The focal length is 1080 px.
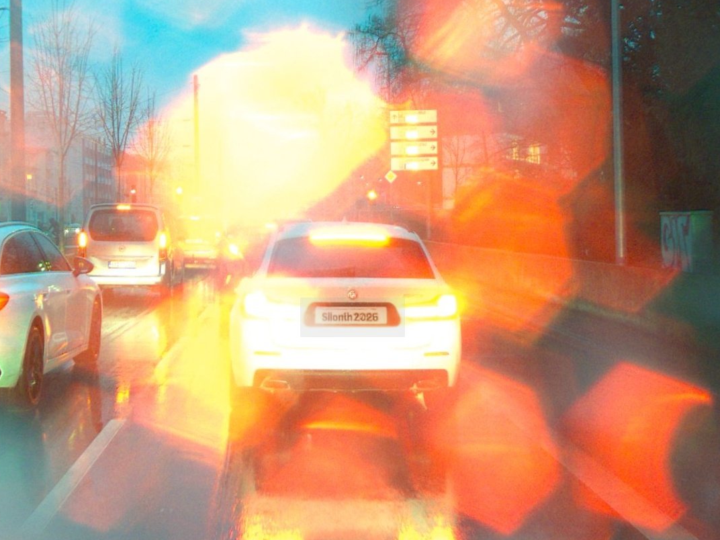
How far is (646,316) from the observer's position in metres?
14.5

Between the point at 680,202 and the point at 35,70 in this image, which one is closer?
the point at 680,202

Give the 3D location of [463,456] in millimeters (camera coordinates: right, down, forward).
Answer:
(735, 1257, 7812)

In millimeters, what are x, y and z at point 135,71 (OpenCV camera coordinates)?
(-8088, -6788, 38407)

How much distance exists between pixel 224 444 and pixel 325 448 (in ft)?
2.37

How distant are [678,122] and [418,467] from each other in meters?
7.88

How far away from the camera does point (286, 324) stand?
7794 millimetres

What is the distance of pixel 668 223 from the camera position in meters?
16.5

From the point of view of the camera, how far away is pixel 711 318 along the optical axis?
1230 cm

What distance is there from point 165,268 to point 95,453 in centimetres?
1312

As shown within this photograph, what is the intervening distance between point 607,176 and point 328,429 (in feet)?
47.2

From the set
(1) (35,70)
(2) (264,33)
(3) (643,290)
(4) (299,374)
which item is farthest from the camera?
(2) (264,33)

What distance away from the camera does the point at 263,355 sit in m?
7.84

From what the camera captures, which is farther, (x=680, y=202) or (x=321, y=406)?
(x=680, y=202)

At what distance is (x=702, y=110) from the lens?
13.6m

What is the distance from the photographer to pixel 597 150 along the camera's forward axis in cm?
2101

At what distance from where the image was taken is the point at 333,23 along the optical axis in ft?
132

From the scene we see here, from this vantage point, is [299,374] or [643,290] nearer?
[299,374]

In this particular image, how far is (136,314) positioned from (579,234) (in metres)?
9.62

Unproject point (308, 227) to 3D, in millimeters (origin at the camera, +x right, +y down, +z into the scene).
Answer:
(-397, -312, 8295)

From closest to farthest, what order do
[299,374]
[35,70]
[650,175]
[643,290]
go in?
1. [299,374]
2. [643,290]
3. [650,175]
4. [35,70]

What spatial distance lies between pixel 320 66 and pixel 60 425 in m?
32.3

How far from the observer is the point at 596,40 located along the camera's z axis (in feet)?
63.5
